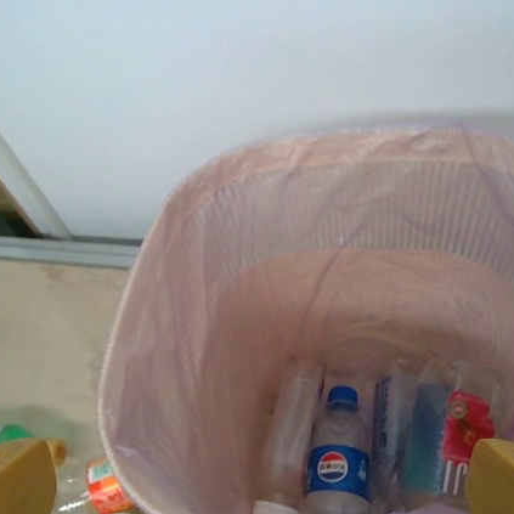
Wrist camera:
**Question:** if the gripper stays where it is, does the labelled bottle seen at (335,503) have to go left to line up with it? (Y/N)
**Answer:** Y

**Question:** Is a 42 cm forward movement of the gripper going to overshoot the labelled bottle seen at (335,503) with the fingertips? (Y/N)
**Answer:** Y

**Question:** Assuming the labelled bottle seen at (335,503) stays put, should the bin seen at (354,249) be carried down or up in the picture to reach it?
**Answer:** down

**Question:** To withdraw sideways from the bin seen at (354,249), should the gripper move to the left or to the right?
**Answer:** left

